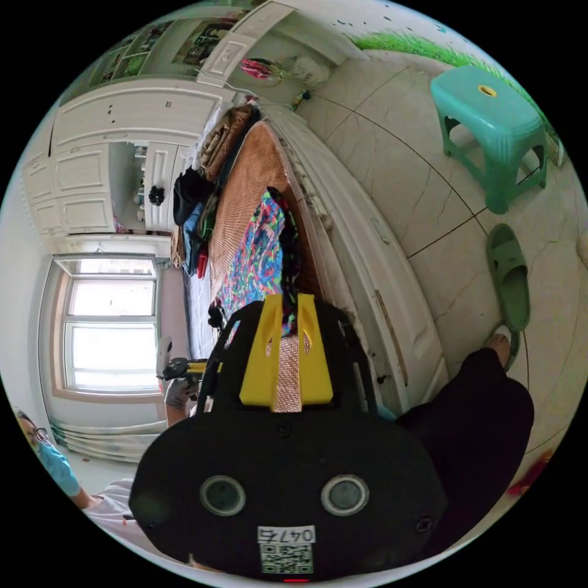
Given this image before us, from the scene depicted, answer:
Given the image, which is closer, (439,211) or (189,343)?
(439,211)

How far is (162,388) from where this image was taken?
5.929 ft

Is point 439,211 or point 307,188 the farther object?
point 439,211

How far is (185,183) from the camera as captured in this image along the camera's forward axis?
0.737 meters

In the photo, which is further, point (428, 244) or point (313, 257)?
point (428, 244)

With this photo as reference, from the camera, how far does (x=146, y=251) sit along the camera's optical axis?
6.116ft

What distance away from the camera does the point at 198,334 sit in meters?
1.481

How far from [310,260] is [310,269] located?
1.4cm

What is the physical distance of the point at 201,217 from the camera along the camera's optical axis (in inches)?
34.81

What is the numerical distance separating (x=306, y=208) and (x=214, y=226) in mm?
836

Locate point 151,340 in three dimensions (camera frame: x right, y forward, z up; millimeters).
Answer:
(-2423, 2229, -693)

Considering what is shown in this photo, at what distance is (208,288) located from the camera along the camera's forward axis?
1009 mm

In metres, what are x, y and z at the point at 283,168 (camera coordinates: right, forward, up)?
(-0.030, 0.329, 0.300)

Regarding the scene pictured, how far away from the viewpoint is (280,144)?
36.1 centimetres

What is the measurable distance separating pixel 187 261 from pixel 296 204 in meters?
1.063

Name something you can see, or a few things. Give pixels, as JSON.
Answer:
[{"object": "green slipper", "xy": [509, 278]}]

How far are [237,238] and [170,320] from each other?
249.8 centimetres

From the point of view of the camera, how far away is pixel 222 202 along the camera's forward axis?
77.9 centimetres
